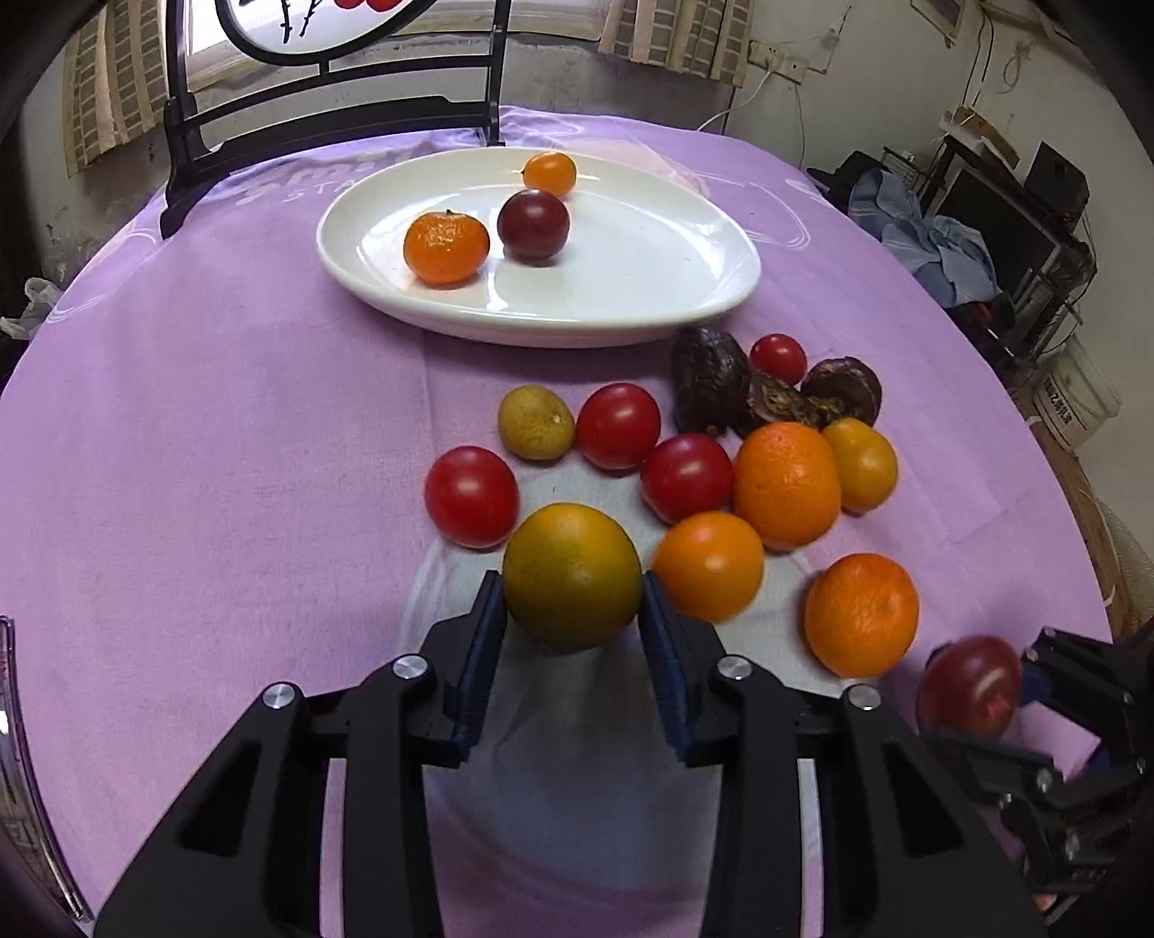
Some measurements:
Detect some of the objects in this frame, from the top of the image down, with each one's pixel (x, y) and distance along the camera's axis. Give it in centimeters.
orange cherry tomato: [555, 173], 26.2 cm
white oval plate: [645, 257], 25.0 cm
red cherry tomato: [779, 355], 19.3 cm
dark dried mushroom: [711, 370], 15.8 cm
dark dried mushroom: [847, 386], 17.1 cm
dark dried mushroom: [770, 399], 17.2 cm
red cherry tomato: [617, 426], 14.6 cm
red cherry tomato: [685, 475], 13.9 cm
red cherry tomato: [471, 495], 12.7 cm
orange cherry tomato: [710, 565], 11.9 cm

